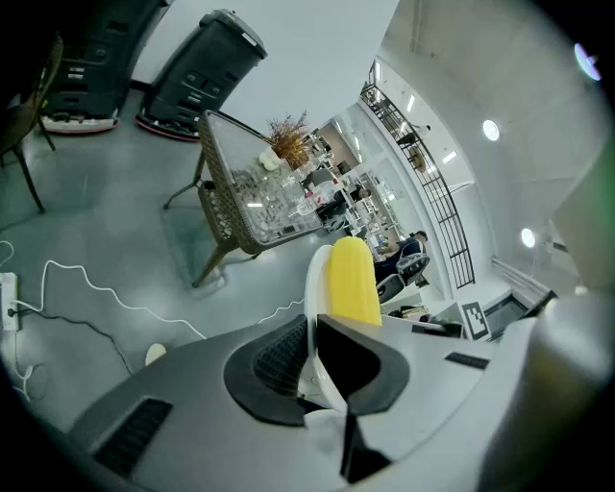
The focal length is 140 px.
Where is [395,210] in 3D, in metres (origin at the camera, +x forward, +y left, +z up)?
(4.204, -2.757, 1.126)

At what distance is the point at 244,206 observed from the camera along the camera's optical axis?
1.327 feet

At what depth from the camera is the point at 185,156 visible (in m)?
0.90

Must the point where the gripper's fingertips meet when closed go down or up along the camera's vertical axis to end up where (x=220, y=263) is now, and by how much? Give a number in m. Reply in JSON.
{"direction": "down", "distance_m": 0.070}

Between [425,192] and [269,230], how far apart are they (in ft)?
16.98

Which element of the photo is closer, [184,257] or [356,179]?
[184,257]

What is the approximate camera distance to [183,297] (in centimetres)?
62.2

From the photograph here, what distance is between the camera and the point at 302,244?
2035 millimetres

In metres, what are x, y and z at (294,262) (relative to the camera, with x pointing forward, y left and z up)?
(1.684, 0.173, -0.198)

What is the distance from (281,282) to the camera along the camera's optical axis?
135.1 centimetres

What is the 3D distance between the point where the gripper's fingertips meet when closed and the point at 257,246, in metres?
0.33

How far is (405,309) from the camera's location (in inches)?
156.00

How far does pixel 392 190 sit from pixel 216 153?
494.5 cm

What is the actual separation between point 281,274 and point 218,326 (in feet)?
2.49

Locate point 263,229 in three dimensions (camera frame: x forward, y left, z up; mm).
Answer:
(440, 142, 52)

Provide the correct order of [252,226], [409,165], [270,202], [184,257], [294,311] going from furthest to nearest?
[409,165] > [294,311] > [184,257] > [270,202] > [252,226]

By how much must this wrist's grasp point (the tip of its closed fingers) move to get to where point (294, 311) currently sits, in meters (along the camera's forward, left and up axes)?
(1.190, 0.148, -0.570)

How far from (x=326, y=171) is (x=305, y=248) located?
107.1cm

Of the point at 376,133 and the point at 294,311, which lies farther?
the point at 376,133

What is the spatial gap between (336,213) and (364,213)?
1643 millimetres

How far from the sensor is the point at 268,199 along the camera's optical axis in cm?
55.3

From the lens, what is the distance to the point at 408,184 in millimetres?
3797

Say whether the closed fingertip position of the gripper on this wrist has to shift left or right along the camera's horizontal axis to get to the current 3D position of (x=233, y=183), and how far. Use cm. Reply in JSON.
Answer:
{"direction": "left", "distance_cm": 24.4}

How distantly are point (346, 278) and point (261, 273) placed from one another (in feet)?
3.82

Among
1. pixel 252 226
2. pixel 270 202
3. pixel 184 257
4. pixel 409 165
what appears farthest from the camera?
pixel 409 165

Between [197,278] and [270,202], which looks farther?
[197,278]

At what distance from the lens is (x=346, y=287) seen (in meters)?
0.14
